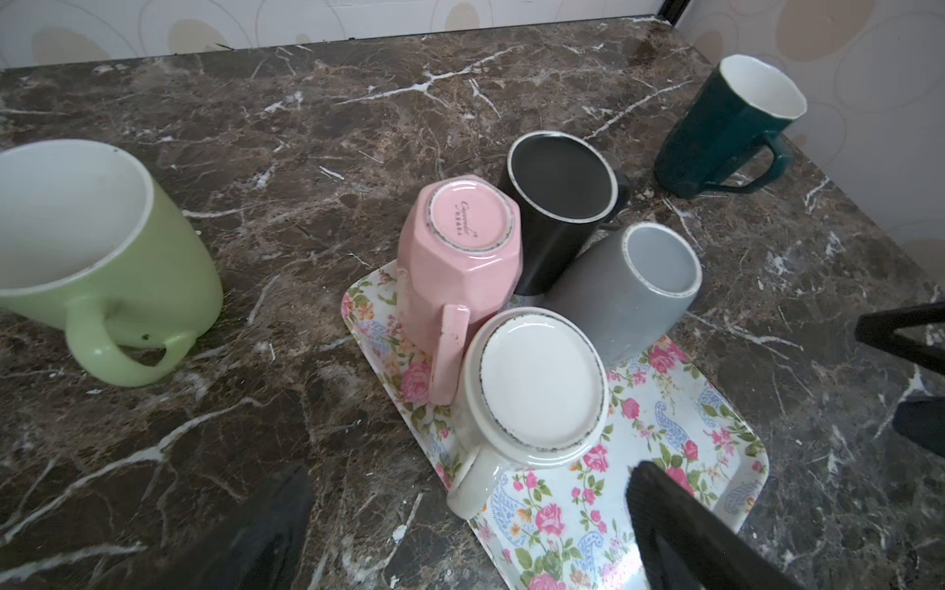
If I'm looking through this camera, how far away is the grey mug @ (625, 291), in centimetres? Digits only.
19.7
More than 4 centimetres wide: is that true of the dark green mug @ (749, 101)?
yes
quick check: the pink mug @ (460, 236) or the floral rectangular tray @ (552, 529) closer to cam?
pink mug
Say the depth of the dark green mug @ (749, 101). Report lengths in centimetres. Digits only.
28.6
